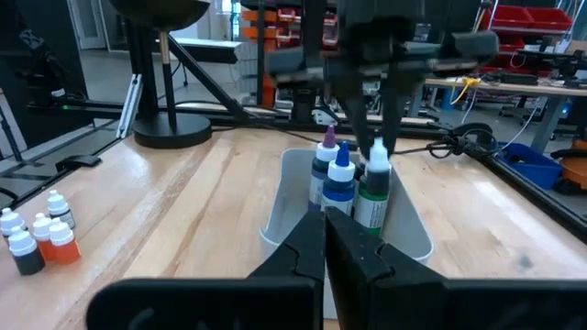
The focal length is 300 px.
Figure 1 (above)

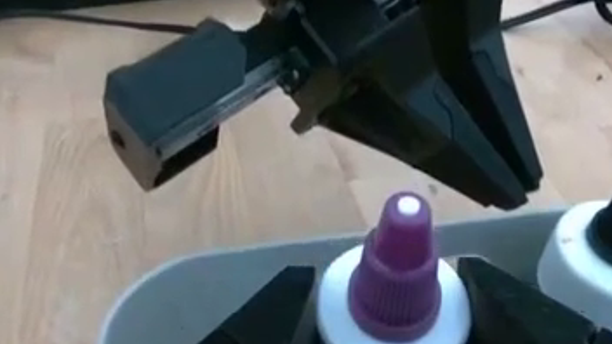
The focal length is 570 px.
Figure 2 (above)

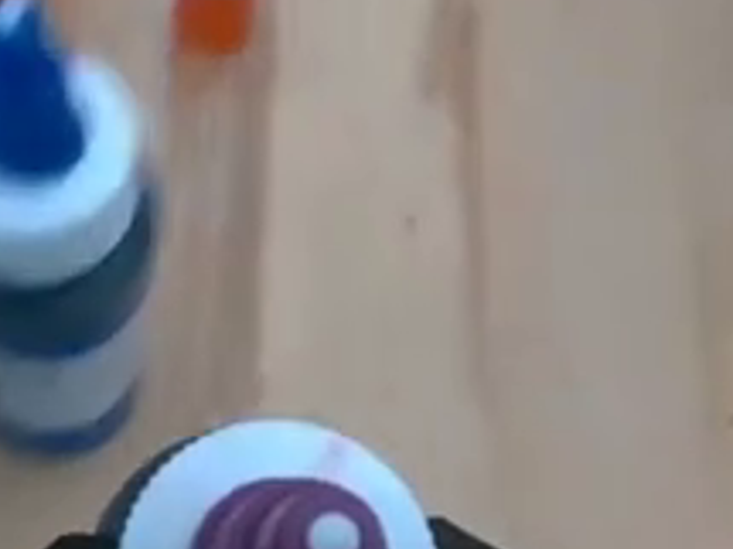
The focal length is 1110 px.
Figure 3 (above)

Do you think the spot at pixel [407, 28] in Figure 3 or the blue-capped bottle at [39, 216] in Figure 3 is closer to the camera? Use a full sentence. Between the spot at pixel [407, 28] in Figure 3 and the blue-capped bottle at [39, 216] in Figure 3, the lens is nearest to the blue-capped bottle at [39, 216] in Figure 3.
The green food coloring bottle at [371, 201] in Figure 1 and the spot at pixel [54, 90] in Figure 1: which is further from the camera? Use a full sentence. Between the spot at pixel [54, 90] in Figure 1 and the green food coloring bottle at [371, 201] in Figure 1, the one that lies farther from the camera is the spot at pixel [54, 90] in Figure 1.
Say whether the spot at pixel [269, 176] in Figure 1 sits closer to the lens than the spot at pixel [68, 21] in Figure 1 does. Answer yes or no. Yes
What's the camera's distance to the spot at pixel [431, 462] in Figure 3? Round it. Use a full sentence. The spot at pixel [431, 462] in Figure 3 lies at roughly 9 in from the camera.
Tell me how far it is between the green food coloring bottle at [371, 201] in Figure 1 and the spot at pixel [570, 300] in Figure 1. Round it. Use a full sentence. Measured point to point, the green food coloring bottle at [371, 201] in Figure 1 and the spot at pixel [570, 300] in Figure 1 are 12 in apart.
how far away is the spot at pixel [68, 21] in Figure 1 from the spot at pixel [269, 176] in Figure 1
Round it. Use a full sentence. The direct distance between the spot at pixel [269, 176] in Figure 1 and the spot at pixel [68, 21] in Figure 1 works out to 118 in.
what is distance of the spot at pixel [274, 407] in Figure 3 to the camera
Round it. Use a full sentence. The spot at pixel [274, 407] in Figure 3 sits 9 in from the camera.
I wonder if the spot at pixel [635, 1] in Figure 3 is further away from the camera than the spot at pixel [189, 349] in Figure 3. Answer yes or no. Yes
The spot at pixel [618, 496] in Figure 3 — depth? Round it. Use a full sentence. The spot at pixel [618, 496] in Figure 3 lies at roughly 9 in from the camera.
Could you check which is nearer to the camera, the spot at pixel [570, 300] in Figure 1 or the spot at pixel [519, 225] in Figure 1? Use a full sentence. Looking at the spot at pixel [570, 300] in Figure 1 and the spot at pixel [519, 225] in Figure 1, the camera sits closer to the spot at pixel [570, 300] in Figure 1.
